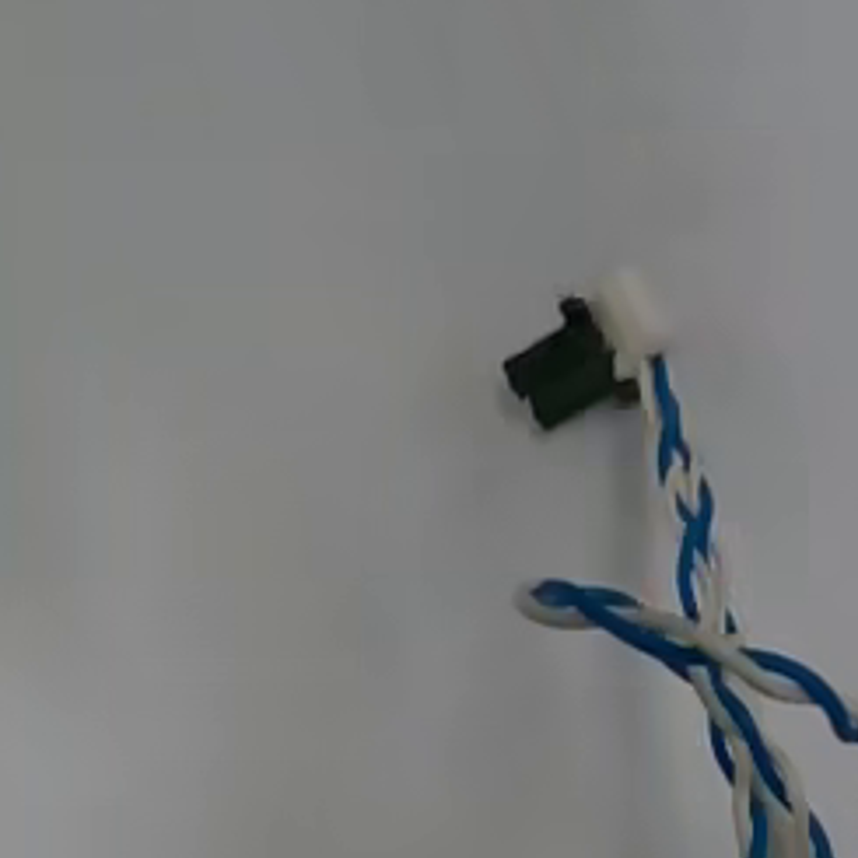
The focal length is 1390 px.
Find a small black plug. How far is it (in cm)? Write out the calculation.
Position in the image: (579, 362)
Edge pixels: (520, 399), (611, 345)
Span in the image = sqrt((611 - 520)^2 + (399 - 345)^2) = 106 px
True span ≈ 1.0 cm
Depth = focal length * true span / span in the image = 1390 * 1.0 / 106 = 13.1 cm
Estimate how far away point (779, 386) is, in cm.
13.9
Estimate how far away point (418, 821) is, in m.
0.153
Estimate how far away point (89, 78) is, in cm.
13.4
